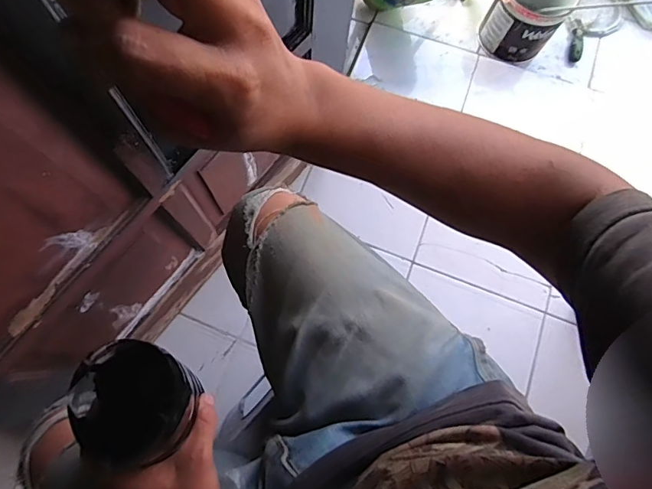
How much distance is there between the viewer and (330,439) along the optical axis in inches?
16.63

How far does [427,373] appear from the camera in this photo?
0.44m

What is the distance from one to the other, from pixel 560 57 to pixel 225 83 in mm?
1323

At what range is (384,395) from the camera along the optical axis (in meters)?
0.43

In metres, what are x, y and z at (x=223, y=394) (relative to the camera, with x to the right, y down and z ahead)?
(-0.214, 0.303, 0.964)

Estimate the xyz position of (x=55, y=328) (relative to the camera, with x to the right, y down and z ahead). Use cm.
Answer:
(-34.1, 10.4, 56.3)

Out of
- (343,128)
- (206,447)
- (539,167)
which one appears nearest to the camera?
(343,128)

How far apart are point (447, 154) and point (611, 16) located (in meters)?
1.33

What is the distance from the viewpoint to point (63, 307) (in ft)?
1.79

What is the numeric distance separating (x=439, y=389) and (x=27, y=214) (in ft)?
1.32

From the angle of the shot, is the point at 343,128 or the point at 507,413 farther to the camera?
the point at 507,413

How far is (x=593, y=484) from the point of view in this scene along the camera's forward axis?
26.6 centimetres

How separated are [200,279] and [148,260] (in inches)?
9.64

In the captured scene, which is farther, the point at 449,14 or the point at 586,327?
the point at 449,14

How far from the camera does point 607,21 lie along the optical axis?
1254 millimetres

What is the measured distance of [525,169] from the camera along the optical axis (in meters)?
0.28

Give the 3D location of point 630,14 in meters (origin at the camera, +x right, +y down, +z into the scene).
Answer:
(0.831, -0.634, 1.255)

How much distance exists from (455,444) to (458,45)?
1.12 metres

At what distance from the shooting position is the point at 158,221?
61.7cm

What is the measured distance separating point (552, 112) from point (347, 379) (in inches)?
44.12

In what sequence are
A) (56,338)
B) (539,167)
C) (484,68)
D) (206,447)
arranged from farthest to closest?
(484,68) > (56,338) > (206,447) > (539,167)

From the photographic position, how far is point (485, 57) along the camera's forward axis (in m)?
1.18
